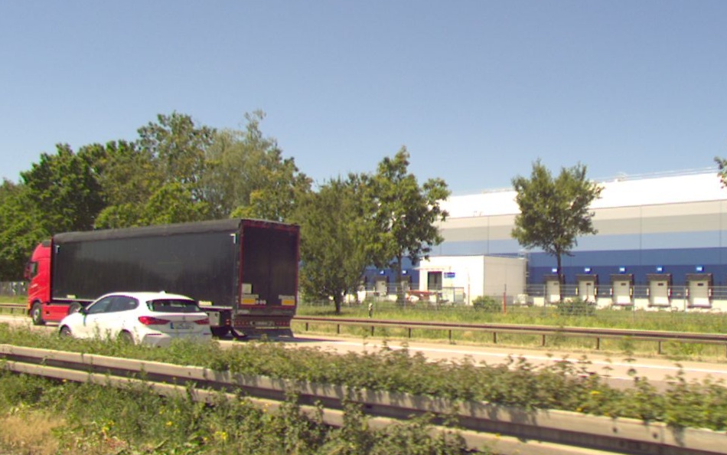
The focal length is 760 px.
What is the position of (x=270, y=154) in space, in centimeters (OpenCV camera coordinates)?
(-807, -615, 6772)

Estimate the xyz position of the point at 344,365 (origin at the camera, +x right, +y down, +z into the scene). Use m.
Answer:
(-0.41, 2.96, 16.73)

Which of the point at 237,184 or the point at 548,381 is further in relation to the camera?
the point at 237,184

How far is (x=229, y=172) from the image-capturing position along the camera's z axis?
226 feet

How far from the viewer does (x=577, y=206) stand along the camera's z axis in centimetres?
4314

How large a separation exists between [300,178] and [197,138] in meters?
10.9

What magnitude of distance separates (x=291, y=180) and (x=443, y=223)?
55.6ft

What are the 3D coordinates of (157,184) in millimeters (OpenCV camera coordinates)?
(-18715, -3684, 70805)

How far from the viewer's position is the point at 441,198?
49797 mm

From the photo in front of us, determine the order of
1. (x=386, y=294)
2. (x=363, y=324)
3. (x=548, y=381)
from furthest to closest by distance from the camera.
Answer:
(x=386, y=294), (x=548, y=381), (x=363, y=324)

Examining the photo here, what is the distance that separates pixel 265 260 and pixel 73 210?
60.5 metres

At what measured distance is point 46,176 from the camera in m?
80.0

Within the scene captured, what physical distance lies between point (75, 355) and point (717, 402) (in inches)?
344

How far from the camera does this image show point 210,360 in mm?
13566

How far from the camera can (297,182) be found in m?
64.4

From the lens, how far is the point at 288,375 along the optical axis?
1397cm

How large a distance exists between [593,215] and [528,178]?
4385 millimetres

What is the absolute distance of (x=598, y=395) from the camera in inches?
448

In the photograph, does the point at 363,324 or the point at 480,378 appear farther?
the point at 480,378

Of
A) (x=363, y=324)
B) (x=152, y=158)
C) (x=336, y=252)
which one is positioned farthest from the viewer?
(x=152, y=158)

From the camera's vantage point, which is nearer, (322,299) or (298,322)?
(298,322)

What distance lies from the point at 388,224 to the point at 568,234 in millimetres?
12472

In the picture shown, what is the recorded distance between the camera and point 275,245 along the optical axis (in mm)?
24000
